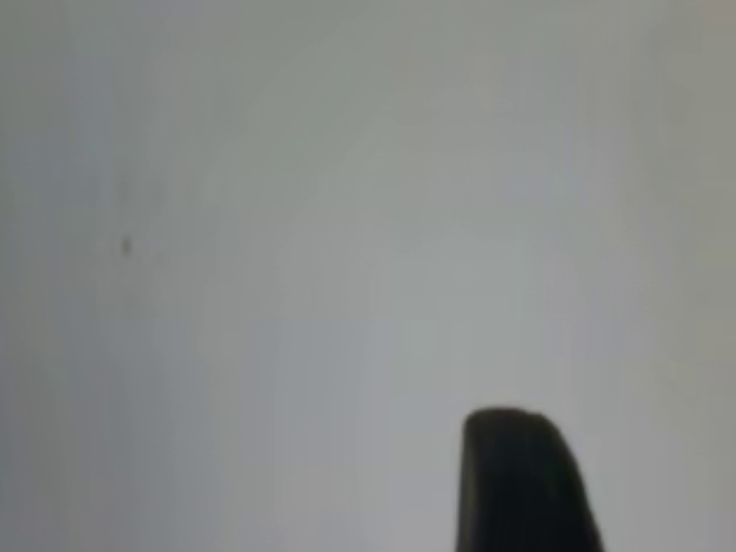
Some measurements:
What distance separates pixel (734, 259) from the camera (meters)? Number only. 0.588
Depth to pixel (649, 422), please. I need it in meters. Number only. 0.584
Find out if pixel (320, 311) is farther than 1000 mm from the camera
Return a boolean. False
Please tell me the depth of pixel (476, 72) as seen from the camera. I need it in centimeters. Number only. 57.6
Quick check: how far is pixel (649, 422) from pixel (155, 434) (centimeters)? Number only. 19.3
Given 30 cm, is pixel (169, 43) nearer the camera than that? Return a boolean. False
